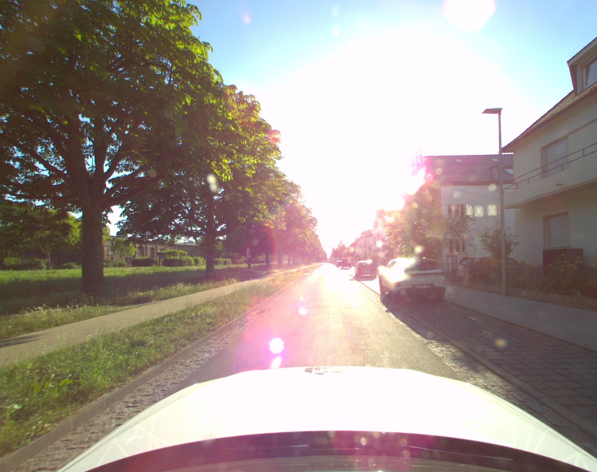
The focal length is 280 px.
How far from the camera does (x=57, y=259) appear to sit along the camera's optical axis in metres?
58.9

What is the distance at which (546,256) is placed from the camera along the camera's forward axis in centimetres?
1047

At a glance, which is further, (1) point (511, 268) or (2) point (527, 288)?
(1) point (511, 268)

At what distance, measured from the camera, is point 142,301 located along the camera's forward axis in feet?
34.9

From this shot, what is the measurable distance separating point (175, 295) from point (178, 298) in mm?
796

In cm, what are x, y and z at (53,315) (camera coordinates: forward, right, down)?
(740, -596, 196)

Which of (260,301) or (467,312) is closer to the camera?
(467,312)

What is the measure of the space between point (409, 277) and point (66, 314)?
388 inches

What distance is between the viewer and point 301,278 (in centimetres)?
2564

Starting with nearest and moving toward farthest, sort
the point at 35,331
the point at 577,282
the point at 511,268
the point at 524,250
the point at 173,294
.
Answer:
the point at 35,331, the point at 577,282, the point at 511,268, the point at 173,294, the point at 524,250

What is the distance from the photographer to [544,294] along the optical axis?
8241 mm

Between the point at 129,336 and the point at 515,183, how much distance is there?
54.4 ft

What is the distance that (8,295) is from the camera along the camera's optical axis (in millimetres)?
12262

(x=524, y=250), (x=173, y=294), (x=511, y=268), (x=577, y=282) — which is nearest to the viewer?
(x=577, y=282)

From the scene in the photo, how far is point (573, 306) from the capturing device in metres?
7.09

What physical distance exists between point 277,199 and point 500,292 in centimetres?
1553

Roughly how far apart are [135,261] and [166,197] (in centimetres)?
5698

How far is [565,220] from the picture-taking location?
10839 mm

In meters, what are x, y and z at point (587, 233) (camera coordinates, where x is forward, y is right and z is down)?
(9.65, 10.76, -0.12)

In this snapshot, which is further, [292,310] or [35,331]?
[292,310]

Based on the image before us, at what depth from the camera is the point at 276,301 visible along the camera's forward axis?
11.5 metres

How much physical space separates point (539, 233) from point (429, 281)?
23.5ft

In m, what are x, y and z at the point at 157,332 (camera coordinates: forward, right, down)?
(6.12, -2.94, 2.01)
